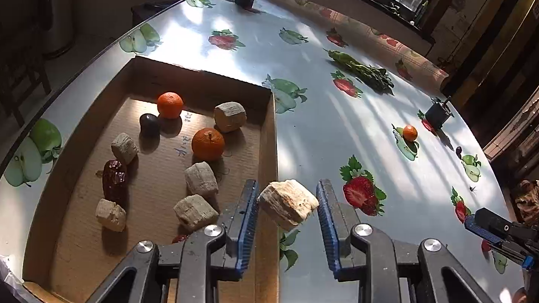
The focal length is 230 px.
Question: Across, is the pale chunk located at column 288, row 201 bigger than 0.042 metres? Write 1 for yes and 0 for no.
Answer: 0

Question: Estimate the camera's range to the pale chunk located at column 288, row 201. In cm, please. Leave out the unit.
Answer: 10

